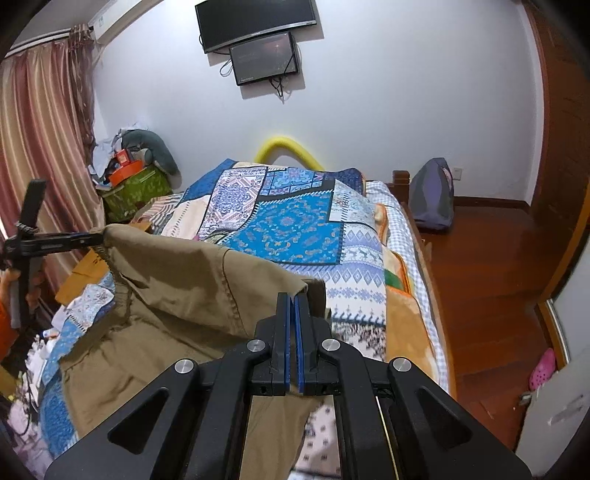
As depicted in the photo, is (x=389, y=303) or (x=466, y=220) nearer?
(x=389, y=303)

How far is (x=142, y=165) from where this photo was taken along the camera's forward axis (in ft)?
4.677

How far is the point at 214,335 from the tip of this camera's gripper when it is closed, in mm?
153

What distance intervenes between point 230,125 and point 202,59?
56.3 centimetres

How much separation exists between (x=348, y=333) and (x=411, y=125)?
1415 millimetres

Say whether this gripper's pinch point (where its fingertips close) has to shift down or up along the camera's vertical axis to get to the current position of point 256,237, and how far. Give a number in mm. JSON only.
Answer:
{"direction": "up", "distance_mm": 53}

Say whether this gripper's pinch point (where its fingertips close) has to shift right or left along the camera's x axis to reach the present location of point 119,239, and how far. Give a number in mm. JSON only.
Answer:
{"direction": "left", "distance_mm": 227}

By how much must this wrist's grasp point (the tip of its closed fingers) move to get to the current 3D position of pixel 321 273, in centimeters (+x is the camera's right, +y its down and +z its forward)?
(5.6, 1.2, 25.7)

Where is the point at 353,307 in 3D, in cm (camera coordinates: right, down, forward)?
(9.4, 9.0, 31.1)

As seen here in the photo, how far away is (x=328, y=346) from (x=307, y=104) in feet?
4.803

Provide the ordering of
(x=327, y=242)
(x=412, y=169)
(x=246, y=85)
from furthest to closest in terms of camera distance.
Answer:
(x=412, y=169)
(x=246, y=85)
(x=327, y=242)

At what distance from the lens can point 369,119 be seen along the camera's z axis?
3.924 feet

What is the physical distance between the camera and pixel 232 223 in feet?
2.007

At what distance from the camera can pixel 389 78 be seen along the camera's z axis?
99.2 cm

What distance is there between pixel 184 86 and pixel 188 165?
25.31 inches

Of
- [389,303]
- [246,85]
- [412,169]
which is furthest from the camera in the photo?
[412,169]

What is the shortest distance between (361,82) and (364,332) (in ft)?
4.522

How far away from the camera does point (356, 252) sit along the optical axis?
0.396m

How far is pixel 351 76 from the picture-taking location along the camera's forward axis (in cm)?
104.4

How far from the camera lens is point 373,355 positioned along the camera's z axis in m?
0.253

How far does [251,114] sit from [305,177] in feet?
3.163

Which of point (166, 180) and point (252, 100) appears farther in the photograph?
point (166, 180)

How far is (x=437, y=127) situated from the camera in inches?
43.13

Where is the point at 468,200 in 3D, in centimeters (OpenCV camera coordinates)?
(137.6, -34.5, 131.9)

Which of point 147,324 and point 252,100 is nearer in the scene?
point 147,324

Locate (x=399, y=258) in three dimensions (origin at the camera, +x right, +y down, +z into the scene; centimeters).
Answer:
(22.6, 2.6, 42.3)

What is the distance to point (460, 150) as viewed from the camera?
3.726ft
